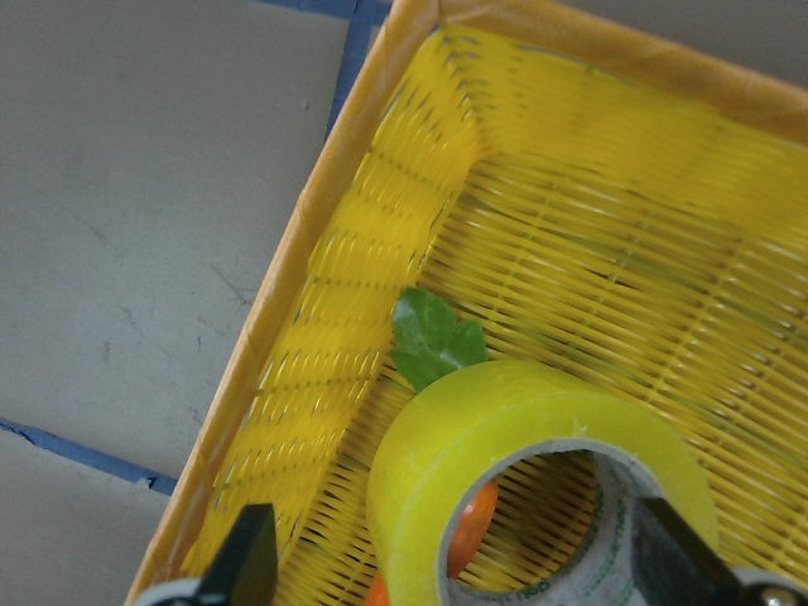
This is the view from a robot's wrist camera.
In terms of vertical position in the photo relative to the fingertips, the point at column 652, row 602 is further down.
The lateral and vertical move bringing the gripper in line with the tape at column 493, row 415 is 0.5 inches to the right and 1.0 inches up.
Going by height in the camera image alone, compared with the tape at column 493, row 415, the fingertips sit lower.
